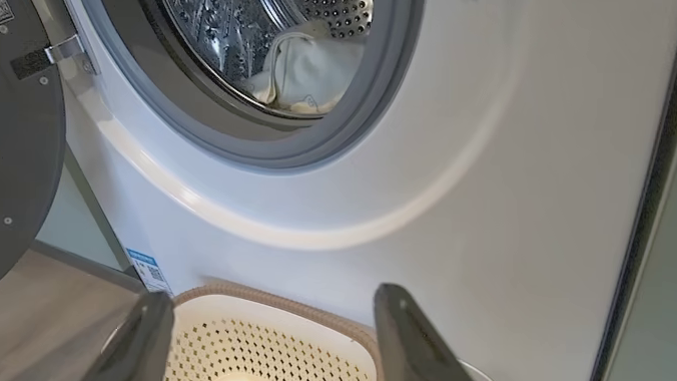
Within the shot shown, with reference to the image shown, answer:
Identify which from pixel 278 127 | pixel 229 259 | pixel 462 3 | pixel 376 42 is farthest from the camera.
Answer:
pixel 229 259

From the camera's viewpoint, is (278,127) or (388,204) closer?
(388,204)

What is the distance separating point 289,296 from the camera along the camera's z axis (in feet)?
1.749

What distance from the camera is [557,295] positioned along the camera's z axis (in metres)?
0.357

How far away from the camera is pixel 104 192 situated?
0.624 meters

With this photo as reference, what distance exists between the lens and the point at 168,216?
56.7 centimetres

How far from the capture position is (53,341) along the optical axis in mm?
763

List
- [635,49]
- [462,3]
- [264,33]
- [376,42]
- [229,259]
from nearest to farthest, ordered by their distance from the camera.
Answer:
1. [635,49]
2. [462,3]
3. [376,42]
4. [229,259]
5. [264,33]

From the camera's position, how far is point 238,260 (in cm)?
54.6

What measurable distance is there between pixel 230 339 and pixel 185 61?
34.0 cm

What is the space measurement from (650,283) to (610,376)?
0.332ft

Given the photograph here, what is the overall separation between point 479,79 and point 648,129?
0.093 meters

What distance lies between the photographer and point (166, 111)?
48.0 centimetres

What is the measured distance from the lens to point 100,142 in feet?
1.788

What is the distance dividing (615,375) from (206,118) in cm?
40.4

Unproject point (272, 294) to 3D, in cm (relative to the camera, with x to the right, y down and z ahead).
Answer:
(-7.5, 12.0, 55.1)

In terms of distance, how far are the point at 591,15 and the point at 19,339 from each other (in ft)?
3.063

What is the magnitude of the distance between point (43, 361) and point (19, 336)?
10.9 centimetres

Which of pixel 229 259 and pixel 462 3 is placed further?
pixel 229 259

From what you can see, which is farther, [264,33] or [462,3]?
[264,33]

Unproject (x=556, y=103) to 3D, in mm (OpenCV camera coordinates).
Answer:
(117, -46, 285)

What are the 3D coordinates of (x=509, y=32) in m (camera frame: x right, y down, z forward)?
(0.092, -0.085, 0.288)

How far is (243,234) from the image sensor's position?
508 millimetres
